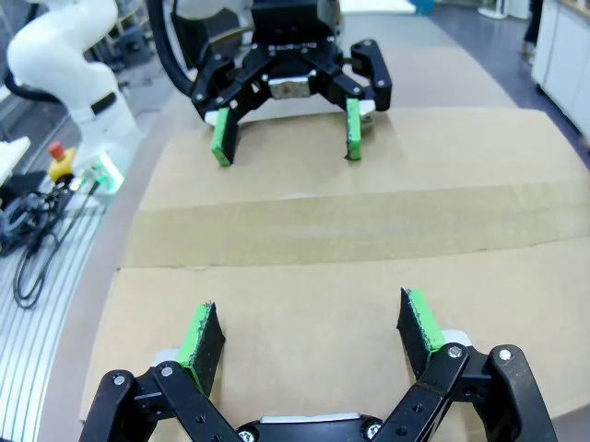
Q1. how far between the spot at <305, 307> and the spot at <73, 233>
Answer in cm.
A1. 62.4

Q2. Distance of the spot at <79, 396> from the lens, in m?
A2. 0.239

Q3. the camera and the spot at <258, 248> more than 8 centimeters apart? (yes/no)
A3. Yes

